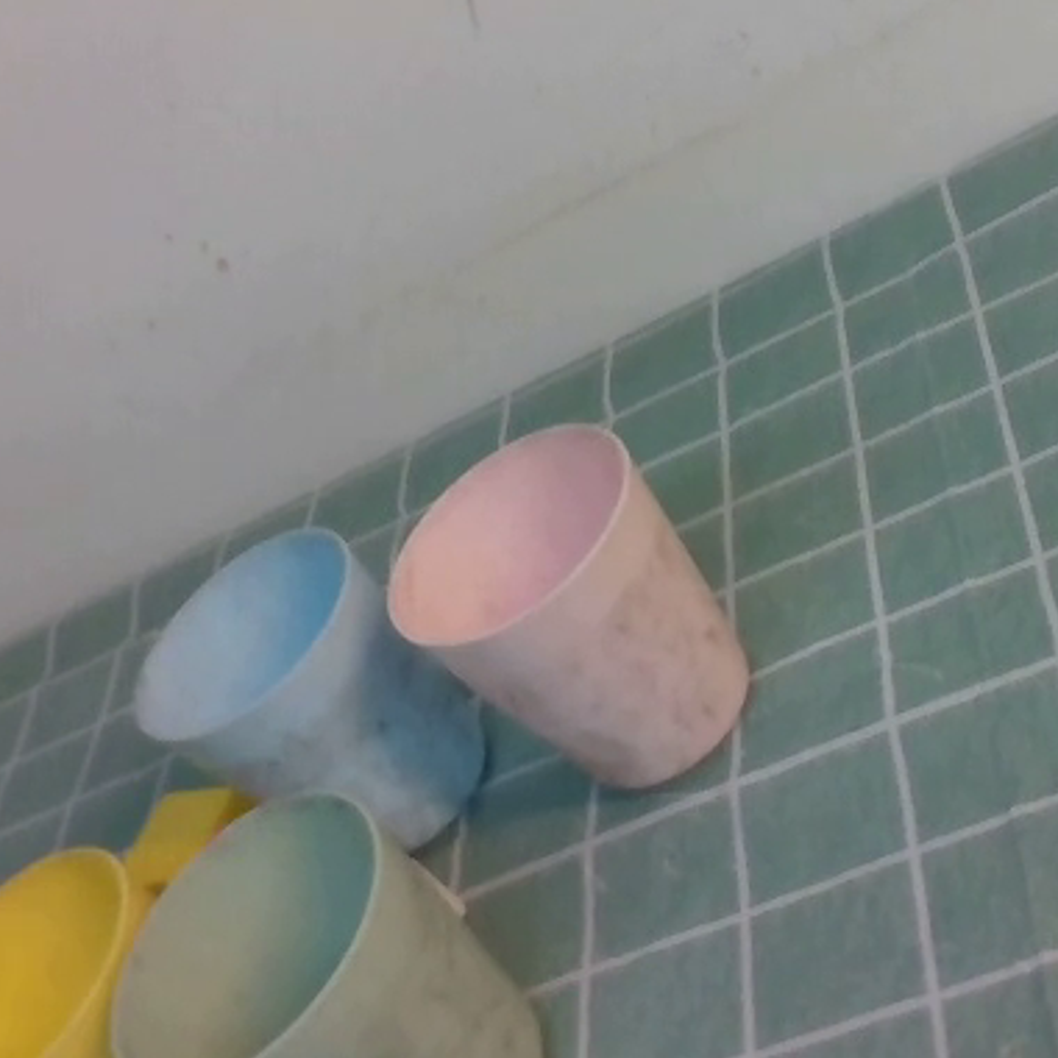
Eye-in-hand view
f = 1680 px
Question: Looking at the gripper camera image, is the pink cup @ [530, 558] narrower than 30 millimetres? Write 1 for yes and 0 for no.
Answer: 0

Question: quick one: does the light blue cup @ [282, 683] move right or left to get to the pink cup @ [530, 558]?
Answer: Right.

